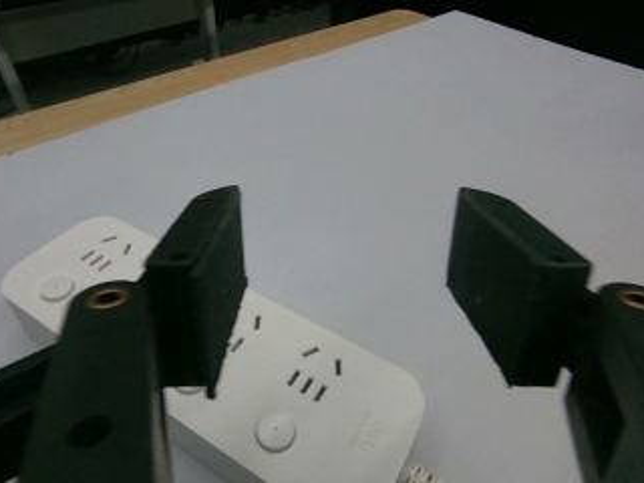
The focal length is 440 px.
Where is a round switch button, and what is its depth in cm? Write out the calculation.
Pixel: (278, 427)
Edges: (258, 433), (294, 433)
Size in pixels = 294 - 258 = 36 px
Actual size: about 1.3 cm
Distance = focal length * actual size / size in pixels = 440 * 1.3 / 36 = 15.9 cm
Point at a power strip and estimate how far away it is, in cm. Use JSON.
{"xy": [312, 415], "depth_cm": 16.9}
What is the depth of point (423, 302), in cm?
25.3
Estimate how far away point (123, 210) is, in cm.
29.5
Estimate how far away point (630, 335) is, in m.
0.065
